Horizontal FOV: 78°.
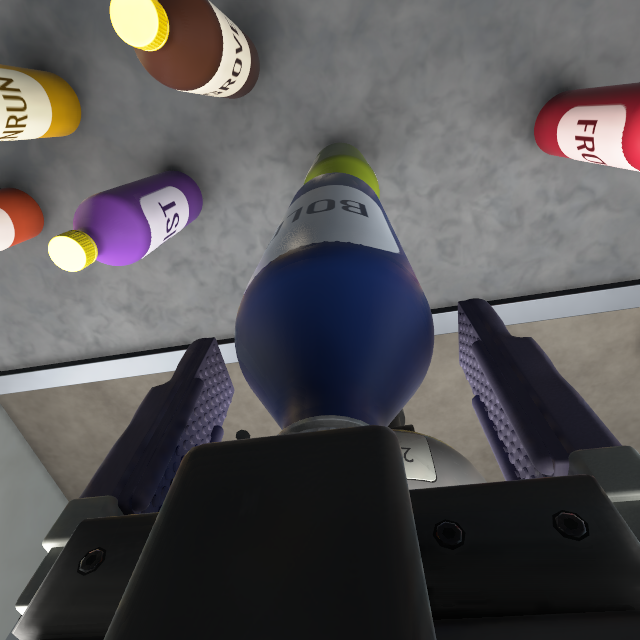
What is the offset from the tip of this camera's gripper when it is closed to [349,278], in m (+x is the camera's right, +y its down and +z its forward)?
(0.002, -0.024, -0.038)

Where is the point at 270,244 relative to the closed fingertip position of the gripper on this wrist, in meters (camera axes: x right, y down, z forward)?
(-0.029, -0.045, 0.015)

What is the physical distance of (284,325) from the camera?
116 millimetres

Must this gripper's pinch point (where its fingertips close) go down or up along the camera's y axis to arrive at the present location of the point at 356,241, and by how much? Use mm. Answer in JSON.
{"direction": "up", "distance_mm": 38}

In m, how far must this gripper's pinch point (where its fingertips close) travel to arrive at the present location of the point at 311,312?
0.047

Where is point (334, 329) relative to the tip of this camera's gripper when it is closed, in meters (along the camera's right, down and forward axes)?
(-0.003, -0.009, -0.048)

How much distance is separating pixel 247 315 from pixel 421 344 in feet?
0.188

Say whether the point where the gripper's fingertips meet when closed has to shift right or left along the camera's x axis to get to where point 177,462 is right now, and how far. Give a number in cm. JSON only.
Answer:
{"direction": "left", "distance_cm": 4.8}

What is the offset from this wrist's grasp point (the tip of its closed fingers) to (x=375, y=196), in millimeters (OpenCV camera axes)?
(30, -94, 104)

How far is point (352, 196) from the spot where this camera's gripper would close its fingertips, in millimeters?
92

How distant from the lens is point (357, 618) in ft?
0.113

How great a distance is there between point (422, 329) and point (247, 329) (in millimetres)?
57

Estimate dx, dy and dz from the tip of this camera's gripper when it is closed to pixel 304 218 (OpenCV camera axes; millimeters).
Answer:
(-14, -56, 13)

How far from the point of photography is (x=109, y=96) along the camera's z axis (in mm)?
505

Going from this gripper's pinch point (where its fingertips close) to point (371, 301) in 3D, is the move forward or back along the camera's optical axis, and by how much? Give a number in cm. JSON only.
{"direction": "back", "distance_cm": 4.1}

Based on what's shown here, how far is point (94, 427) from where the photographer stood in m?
1.853

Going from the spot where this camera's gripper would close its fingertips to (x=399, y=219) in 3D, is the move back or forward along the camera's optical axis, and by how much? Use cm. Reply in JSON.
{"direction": "forward", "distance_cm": 40.5}

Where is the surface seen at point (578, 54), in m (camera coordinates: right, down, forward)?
(0.306, -0.315, 0.466)

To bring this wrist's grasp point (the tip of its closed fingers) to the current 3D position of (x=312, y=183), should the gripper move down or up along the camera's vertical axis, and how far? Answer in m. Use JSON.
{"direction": "up", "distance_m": 0.103}

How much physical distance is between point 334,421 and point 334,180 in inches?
7.88
